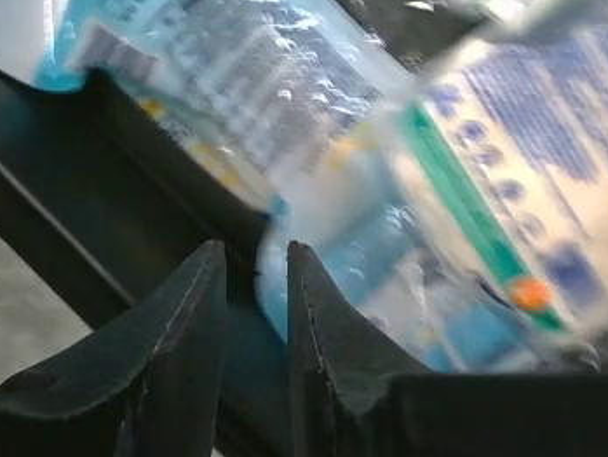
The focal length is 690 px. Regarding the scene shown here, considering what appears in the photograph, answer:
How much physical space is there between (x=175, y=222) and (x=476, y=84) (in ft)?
0.34

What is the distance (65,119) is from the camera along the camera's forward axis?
0.697 ft

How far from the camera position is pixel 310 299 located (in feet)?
0.35

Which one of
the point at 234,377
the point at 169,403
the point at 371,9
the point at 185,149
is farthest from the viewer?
the point at 185,149

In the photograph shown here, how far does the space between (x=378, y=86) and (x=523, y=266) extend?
0.229 ft

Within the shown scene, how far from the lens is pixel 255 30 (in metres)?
0.22

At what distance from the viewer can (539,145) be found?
19.3 centimetres

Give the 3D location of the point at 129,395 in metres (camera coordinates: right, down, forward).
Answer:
(-0.018, 0.017, 0.070)

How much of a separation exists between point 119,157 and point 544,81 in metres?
0.13

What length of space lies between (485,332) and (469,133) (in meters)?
0.06

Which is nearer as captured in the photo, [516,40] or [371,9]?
[516,40]

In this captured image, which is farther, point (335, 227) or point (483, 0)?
point (335, 227)

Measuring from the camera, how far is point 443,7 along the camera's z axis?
0.657 feet

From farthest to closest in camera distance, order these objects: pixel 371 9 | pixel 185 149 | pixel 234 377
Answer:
pixel 185 149
pixel 371 9
pixel 234 377

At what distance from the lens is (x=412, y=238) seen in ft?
0.70

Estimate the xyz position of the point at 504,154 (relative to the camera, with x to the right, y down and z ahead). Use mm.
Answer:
(56, -21, 193)

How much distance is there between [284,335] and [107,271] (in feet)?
0.23

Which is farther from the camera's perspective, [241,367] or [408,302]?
[408,302]

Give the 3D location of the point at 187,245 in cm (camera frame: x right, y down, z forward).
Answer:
(-3.7, 0.5, 21.7)

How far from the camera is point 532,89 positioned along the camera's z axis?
19.0cm

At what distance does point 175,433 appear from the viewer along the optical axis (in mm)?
80

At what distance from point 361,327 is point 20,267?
19.8 centimetres

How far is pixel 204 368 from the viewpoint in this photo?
10.6 centimetres
